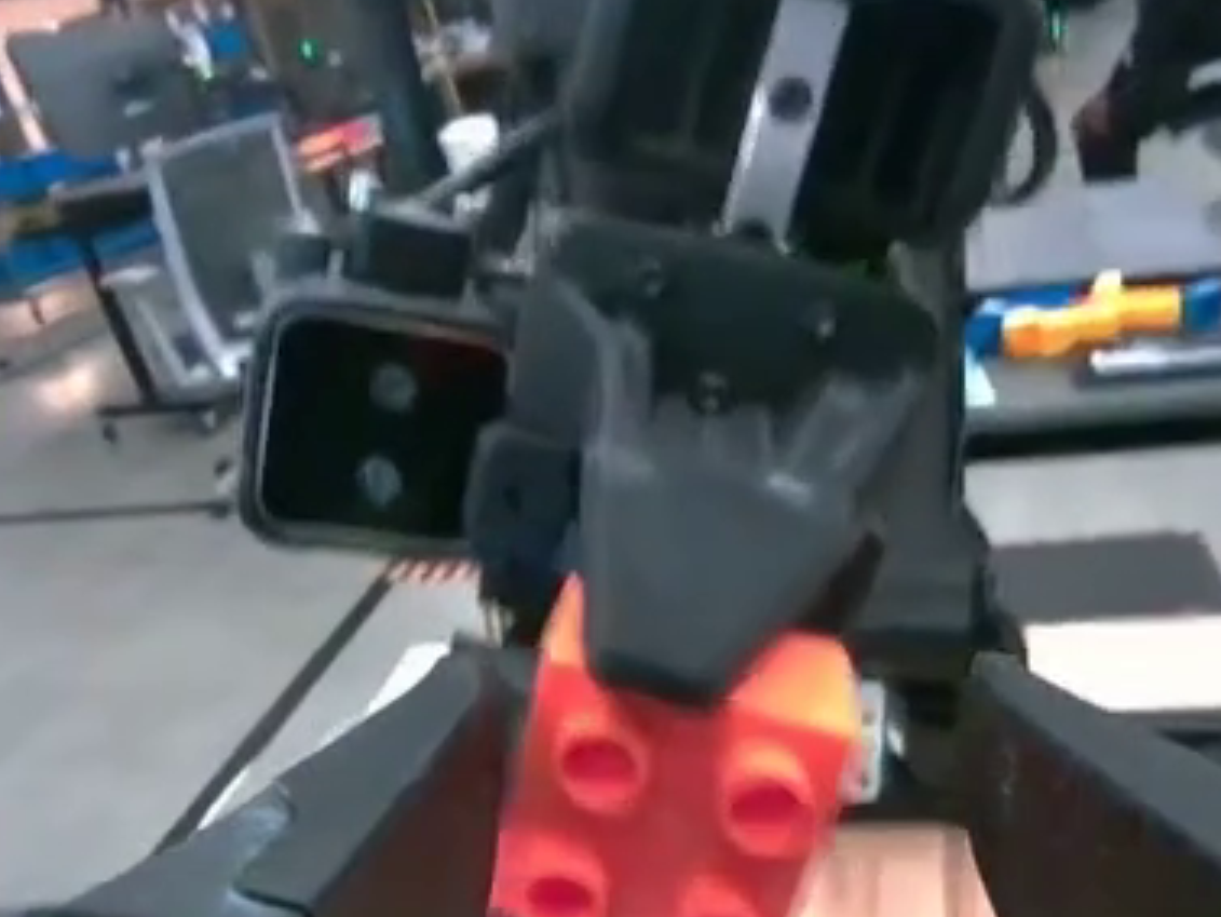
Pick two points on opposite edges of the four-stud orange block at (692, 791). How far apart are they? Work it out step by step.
True size ~ 3.0 cm
Endpoints: (521, 753), (834, 823)
Size in pixels = sqrt((834 - 521)**2 + (823 - 753)**2) = 321 px
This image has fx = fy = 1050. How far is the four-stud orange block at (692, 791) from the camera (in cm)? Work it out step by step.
Distance from the camera = focal length * true size / size in pixels = 1050 * 3.0 / 321 = 9.8 cm
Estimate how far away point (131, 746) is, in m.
2.344
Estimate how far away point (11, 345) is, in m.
5.463
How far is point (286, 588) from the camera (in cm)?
287.2
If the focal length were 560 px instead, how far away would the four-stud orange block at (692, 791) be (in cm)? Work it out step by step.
Distance from the camera = focal length * true size / size in pixels = 560 * 3.0 / 321 = 5.2 cm
